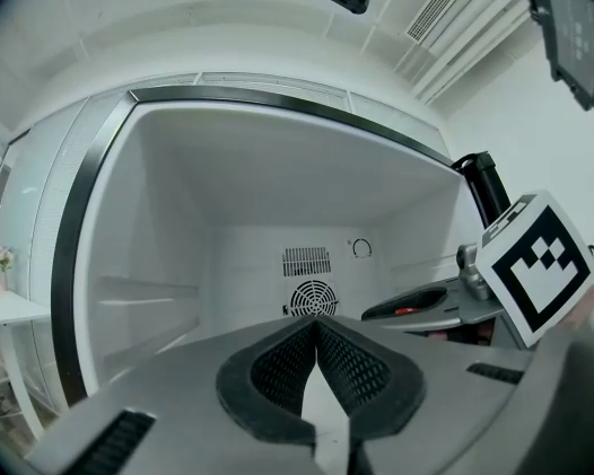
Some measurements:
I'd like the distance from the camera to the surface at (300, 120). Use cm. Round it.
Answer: I'd say 11 cm.
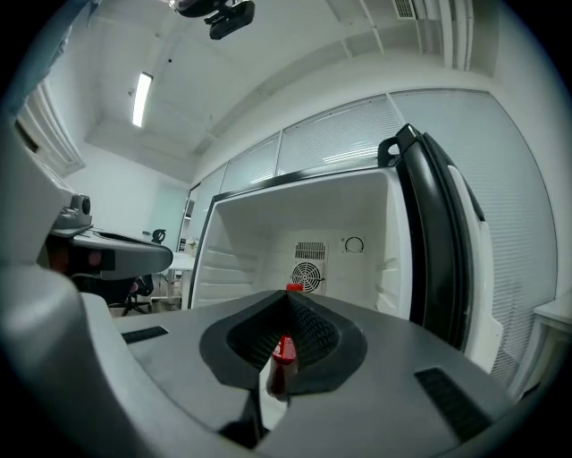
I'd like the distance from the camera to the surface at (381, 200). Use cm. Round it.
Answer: I'd say 17 cm.
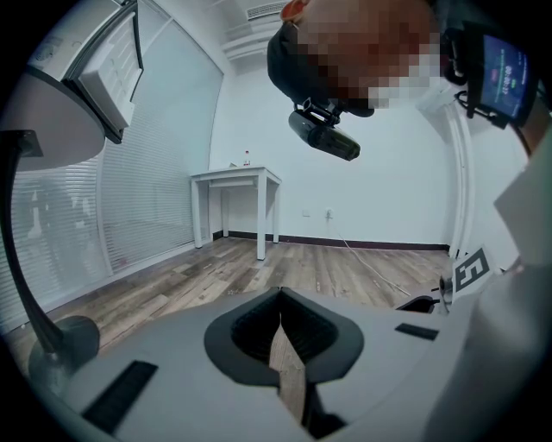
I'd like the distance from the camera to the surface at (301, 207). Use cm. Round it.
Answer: I'd say 145 cm.
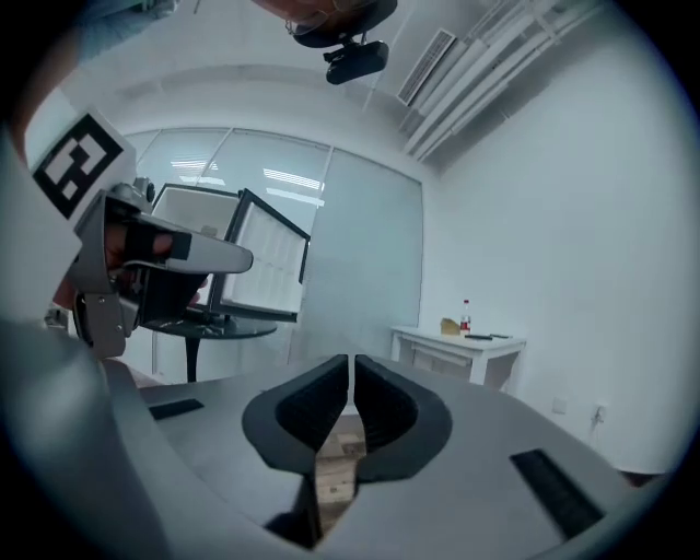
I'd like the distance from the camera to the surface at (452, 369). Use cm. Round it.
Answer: I'd say 117 cm.
